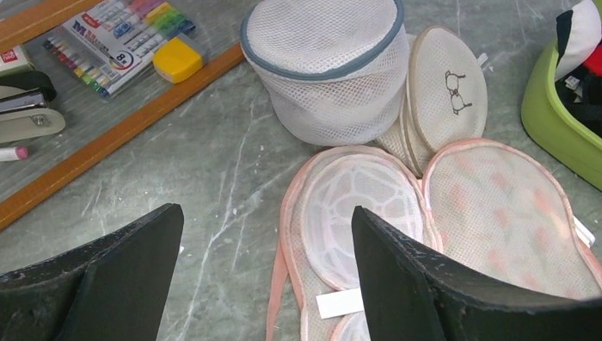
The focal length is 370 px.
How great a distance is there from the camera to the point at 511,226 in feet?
1.451

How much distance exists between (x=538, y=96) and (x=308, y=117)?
0.320m

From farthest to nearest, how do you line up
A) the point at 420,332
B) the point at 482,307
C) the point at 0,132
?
the point at 0,132 → the point at 420,332 → the point at 482,307

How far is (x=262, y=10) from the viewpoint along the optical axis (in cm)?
39.7

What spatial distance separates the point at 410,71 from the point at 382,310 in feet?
1.200

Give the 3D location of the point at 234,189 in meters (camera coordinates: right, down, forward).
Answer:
(-0.075, 0.021, 0.410)

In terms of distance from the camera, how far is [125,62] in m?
0.399

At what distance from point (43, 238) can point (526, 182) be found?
1.772 ft

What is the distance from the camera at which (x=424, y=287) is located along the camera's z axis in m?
0.077

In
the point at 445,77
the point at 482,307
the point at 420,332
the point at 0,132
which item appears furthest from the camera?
the point at 445,77

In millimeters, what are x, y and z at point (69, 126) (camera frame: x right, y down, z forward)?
(-251, -48, 385)

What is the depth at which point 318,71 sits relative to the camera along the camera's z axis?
33.6 centimetres

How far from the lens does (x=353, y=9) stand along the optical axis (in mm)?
385

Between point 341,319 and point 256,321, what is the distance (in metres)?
0.085

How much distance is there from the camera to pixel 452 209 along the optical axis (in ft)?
1.442

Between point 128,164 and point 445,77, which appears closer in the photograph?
point 128,164

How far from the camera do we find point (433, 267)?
0.087 metres

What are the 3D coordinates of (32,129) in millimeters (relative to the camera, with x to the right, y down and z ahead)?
(-270, -41, 355)

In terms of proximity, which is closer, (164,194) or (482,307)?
(482,307)

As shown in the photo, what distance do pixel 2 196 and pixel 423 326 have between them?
418mm

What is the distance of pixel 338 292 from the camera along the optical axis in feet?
1.245

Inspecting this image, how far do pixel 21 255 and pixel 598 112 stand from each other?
0.636 meters

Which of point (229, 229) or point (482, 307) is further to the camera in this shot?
point (229, 229)
